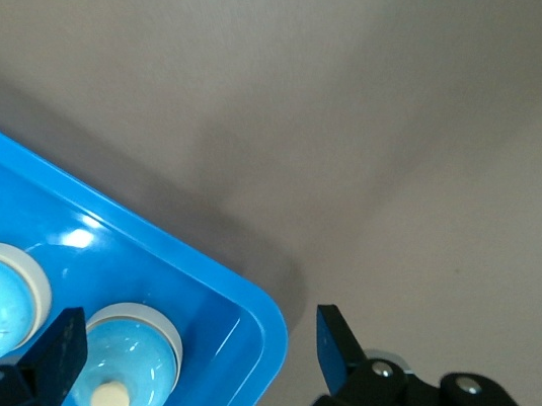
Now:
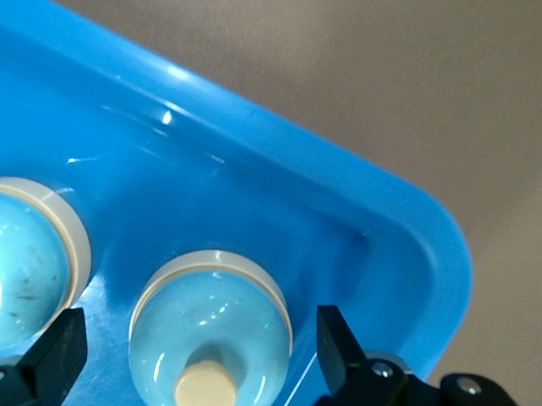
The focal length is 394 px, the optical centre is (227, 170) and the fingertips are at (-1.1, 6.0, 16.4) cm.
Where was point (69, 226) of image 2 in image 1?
[36, 281]
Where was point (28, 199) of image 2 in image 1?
[10, 264]
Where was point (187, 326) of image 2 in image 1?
[106, 357]
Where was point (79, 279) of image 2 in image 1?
[41, 317]
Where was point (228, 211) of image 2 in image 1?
[145, 278]
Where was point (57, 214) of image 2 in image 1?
[28, 273]
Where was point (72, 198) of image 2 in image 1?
[39, 260]
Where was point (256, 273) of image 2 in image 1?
[158, 323]
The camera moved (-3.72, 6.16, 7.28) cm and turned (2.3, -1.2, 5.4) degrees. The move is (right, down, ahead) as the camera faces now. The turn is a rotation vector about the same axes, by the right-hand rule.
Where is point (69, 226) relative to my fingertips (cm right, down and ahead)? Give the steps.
Match in image 1: (36, 281)
Lens distortion: small
Without the rotation = (36, 281) rotated by (-2.3, 1.2, -5.4) degrees = (56, 314)
Parallax in y = 314 - 226 = 88 px
Pixels from centre = 314 - 170 = 144 px
Depth = (focal length · move down - pixels from centre · move ahead) / parallax = (394 · 6.16 - 144 · 7.28) / 88 = (2427.04 - 1048.32) / 88 = 1378.72 / 88 = 15.7 cm
Right of the camera = (x - centre x) · depth / focal length = (69 - 227) · 15.7 / 394 = -6.3 cm
Down from the camera = (y - centre y) · depth / focal length = (226 - 170) · 15.7 / 394 = 2.2 cm
Offset = (right, down, depth) - fingertips = (-6.3, 2.2, 15.7) - (-1.1, 6.0, 16.4) = (-5.2, -3.8, -0.7) cm
Would closing now pinch that exact spot? no
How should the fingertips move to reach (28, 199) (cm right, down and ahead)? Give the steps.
Match in image 1: (10, 264)
Lens distortion: small
Without the rotation = (10, 264) rotated by (-2.3, 1.2, -5.4) degrees = (29, 299)
Parallax in y = 299 - 199 = 100 px
Pixels from centre = 299 - 170 = 129 px
Depth = (focal length · move down - pixels from centre · move ahead) / parallax = (394 · 6.16 - 129 · 7.28) / 100 = (2427.04 - 939.12) / 100 = 1487.92 / 100 = 14.9 cm
Right of the camera = (x - centre x) · depth / focal length = (28 - 227) · 14.9 / 394 = -7.5 cm
Down from the camera = (y - centre y) · depth / focal length = (199 - 170) · 14.9 / 394 = 1.1 cm
Offset = (right, down, depth) - fingertips = (-7.5, 1.1, 14.9) - (-1.1, 6.0, 16.4) = (-6.4, -4.9, -1.5) cm
Would closing now pinch that exact spot? no
